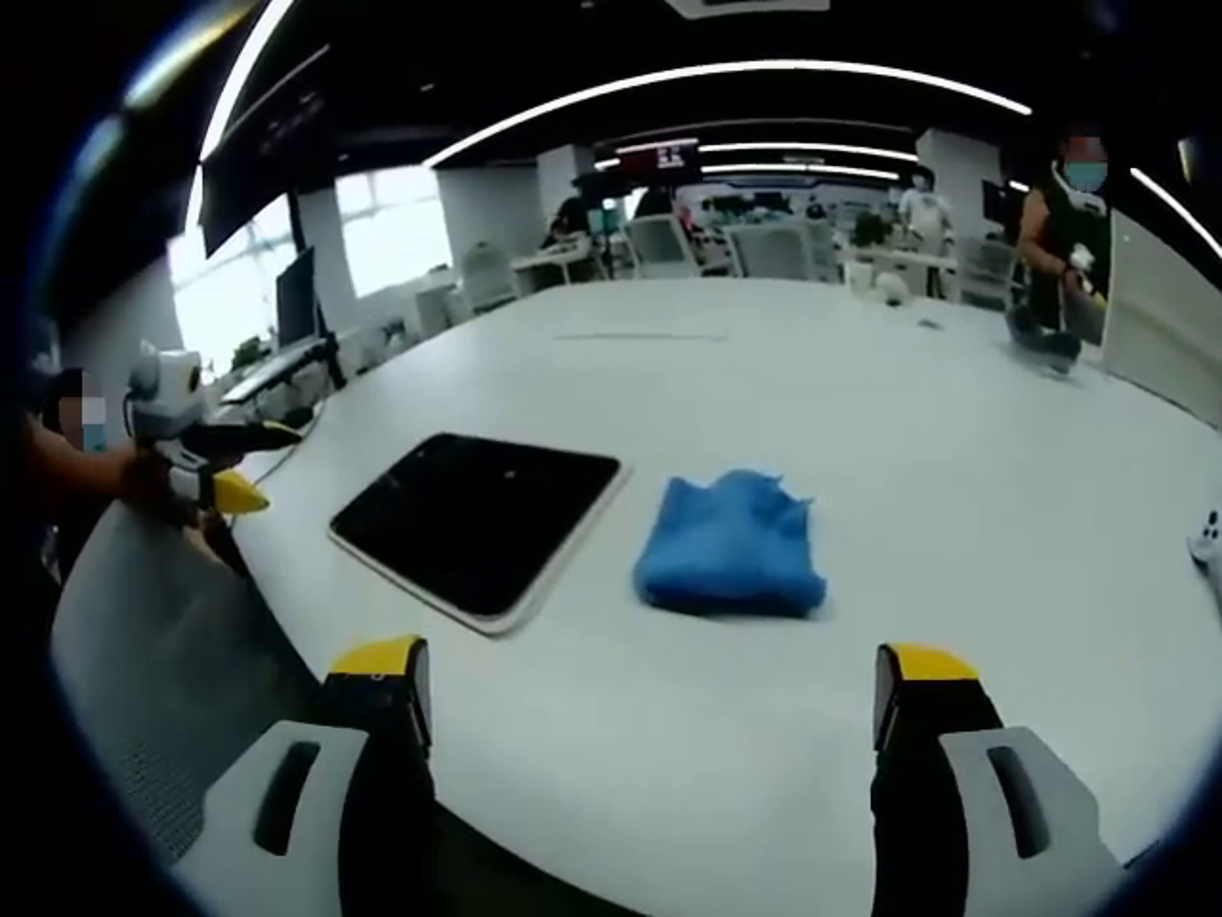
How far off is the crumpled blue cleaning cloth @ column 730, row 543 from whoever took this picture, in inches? 7.6 in.
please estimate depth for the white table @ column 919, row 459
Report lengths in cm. 26.3 cm.
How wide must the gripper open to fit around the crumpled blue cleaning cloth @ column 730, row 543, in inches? 3.6 in.
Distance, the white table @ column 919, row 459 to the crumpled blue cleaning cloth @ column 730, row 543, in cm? 19.7 cm.
